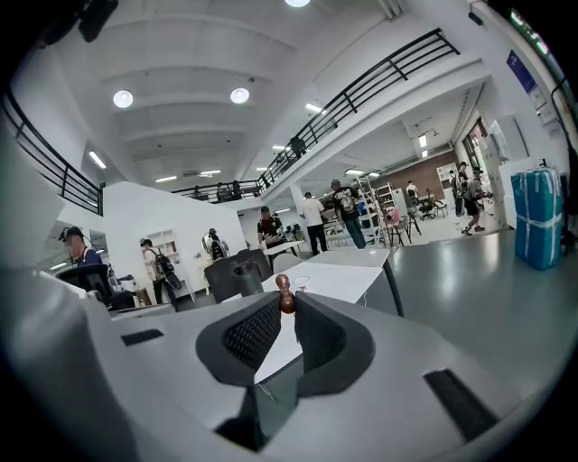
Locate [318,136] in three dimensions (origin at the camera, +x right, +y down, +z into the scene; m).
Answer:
(0.721, -2.358, 3.080)

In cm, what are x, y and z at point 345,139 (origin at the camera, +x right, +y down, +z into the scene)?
(114.4, -185.1, 242.5)

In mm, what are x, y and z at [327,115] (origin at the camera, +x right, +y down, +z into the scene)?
(891, -2726, 2659)

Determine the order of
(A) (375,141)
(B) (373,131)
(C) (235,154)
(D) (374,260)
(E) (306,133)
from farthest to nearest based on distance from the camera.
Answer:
1. (C) (235,154)
2. (E) (306,133)
3. (A) (375,141)
4. (B) (373,131)
5. (D) (374,260)

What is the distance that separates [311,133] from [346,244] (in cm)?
375.9

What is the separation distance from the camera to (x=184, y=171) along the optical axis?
6.41 metres

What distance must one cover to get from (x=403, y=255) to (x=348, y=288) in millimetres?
2449

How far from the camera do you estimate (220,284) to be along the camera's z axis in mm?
830

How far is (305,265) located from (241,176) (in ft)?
26.61

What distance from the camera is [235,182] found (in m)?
5.72

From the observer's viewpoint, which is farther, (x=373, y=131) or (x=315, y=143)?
(x=315, y=143)

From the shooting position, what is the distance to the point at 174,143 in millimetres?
4343

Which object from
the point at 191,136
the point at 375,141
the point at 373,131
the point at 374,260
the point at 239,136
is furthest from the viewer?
the point at 239,136

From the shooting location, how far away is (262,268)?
1.01 meters

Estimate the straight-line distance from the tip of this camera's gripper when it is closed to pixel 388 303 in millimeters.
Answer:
1740

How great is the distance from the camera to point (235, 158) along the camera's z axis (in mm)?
7206

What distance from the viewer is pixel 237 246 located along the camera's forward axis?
3.81 meters

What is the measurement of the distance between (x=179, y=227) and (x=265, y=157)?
601.0 cm

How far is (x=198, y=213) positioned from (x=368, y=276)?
4049mm

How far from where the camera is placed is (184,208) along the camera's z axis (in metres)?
3.14

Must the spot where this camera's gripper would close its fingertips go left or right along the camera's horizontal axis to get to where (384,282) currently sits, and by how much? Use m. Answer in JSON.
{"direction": "right", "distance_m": 1.312}

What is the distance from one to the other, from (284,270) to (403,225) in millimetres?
2954

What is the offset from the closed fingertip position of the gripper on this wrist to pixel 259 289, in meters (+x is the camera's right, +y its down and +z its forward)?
(-0.163, 0.285, 0.608)

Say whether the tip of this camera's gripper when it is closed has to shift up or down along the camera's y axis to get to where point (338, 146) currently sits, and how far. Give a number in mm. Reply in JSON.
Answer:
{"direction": "up", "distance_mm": 1831}

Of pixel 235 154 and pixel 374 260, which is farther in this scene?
pixel 235 154

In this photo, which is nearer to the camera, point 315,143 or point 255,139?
point 315,143

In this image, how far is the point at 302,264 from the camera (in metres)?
1.09
